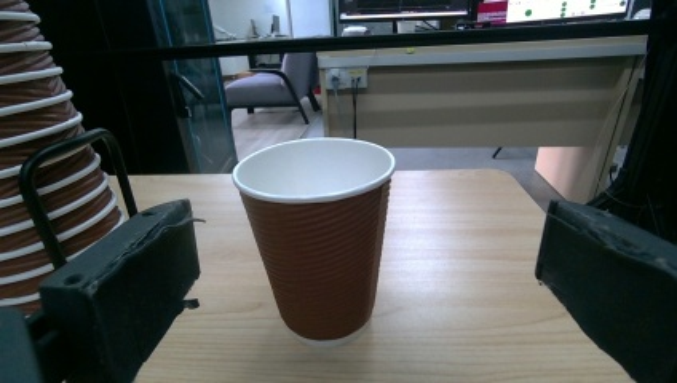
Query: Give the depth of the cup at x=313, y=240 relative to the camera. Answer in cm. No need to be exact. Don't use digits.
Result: sixteen centimetres
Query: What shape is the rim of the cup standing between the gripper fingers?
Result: The rim is round.
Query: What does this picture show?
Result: A brown paper cup stands on a light wooden table between two dark gripper fingers, with a stack of similar cups on the left and an office area behind.
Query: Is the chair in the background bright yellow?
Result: No, it's greyish purple.
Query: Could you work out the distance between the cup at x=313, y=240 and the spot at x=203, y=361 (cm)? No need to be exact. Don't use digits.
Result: eleven centimetres
